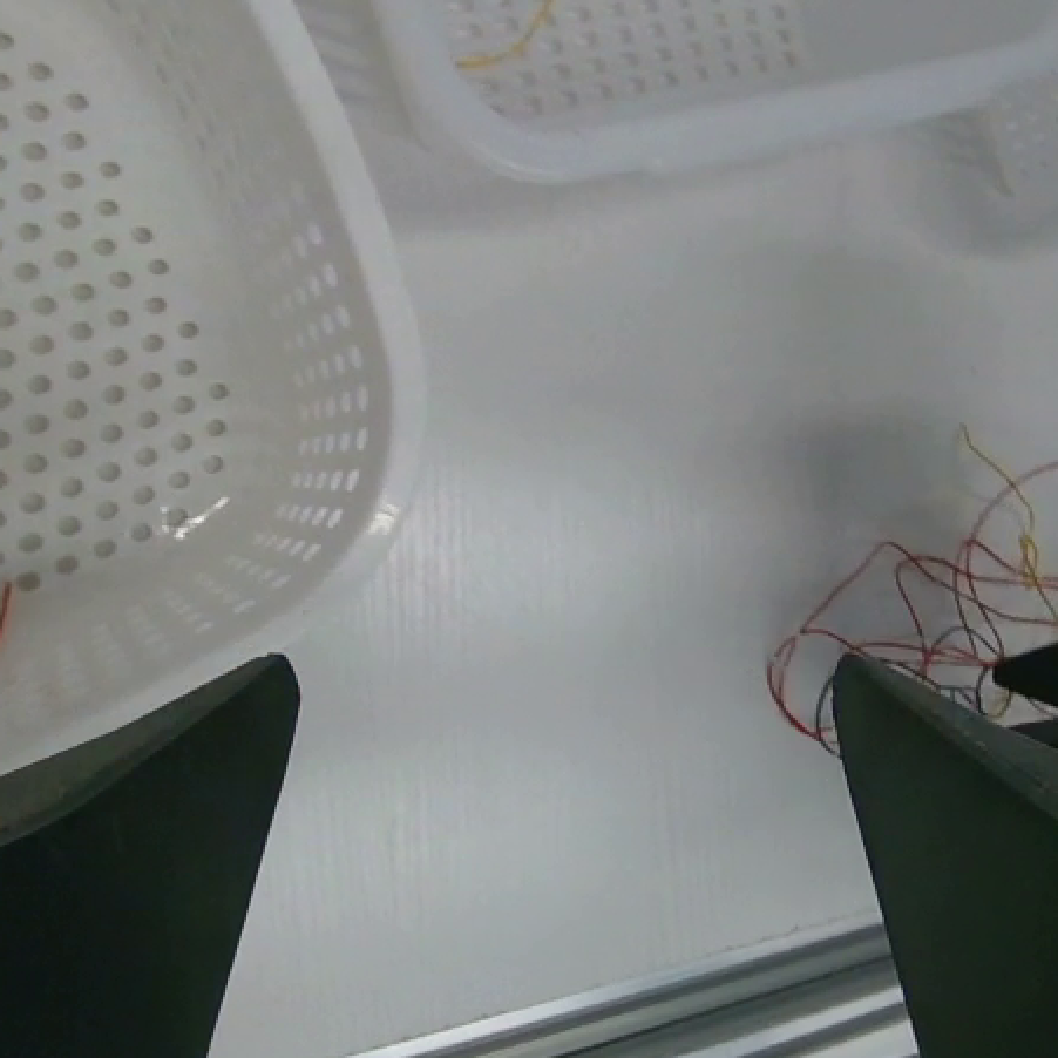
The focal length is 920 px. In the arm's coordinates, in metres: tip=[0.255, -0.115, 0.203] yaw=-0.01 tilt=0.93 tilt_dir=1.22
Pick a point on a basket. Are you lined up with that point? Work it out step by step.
Basket: at (557, 85)
Where the gripper would land if it went straight down: (323, 609)
Error right in the picture ≈ 0.088 m
Error up in the picture ≈ 0.199 m
Picture right, in the arm's axes = (cos(yaw), sin(yaw)) = (cos(-0.01), sin(-0.01)) = (1.000, -0.010)
Picture up, in the arm's axes = (-sin(yaw), cos(yaw)) = (0.010, 1.000)
Move = error right × picture right + error up × picture up = 0.088 × (1.000, -0.010) + 0.199 × (0.010, 1.000) = (0.090, 0.198) m
Goal = tip + move = (0.255, -0.115) + (0.090, 0.198) = (0.345, 0.083) m
Distance to move = √(0.090² + 0.198²) = 0.217 m
Lined up (within 0.02 m)? 0.217 ≥ 0.02, so no
